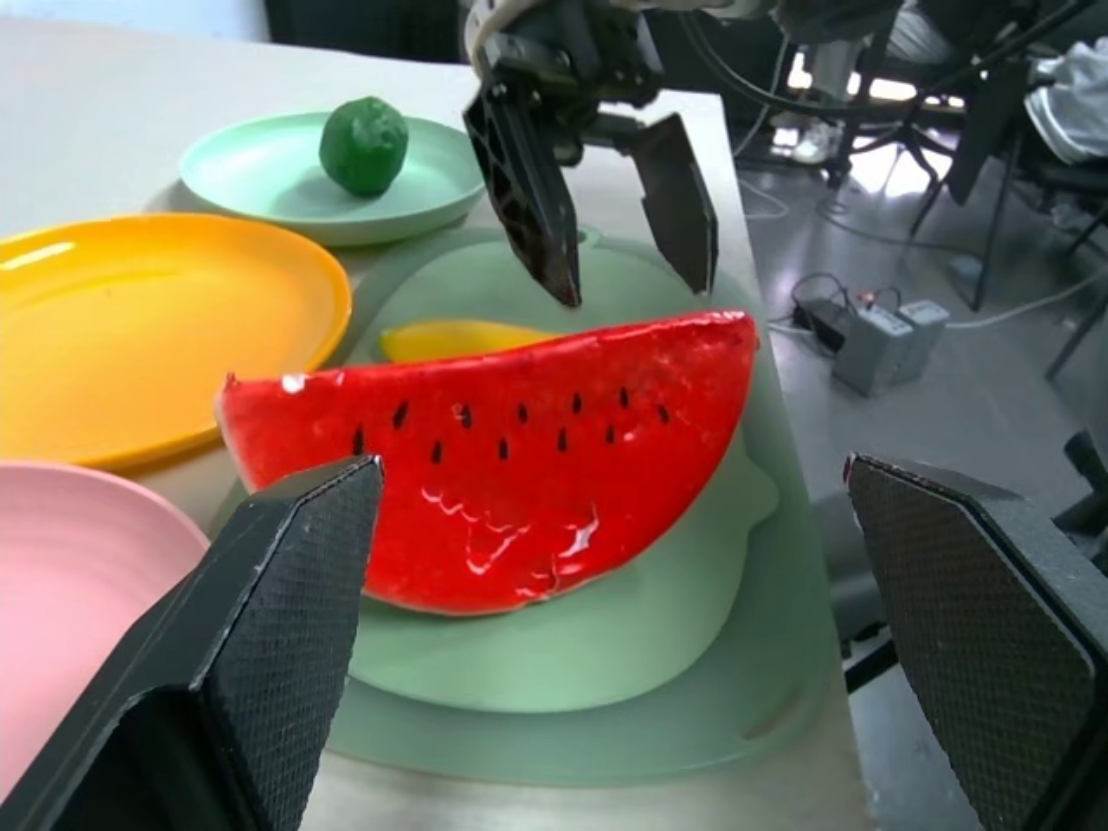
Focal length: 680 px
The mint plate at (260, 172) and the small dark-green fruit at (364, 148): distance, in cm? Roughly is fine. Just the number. 9
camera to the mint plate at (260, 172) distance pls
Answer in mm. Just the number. 448
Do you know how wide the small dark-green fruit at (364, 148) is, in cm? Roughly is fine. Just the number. 5
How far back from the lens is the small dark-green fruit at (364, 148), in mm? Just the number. 407
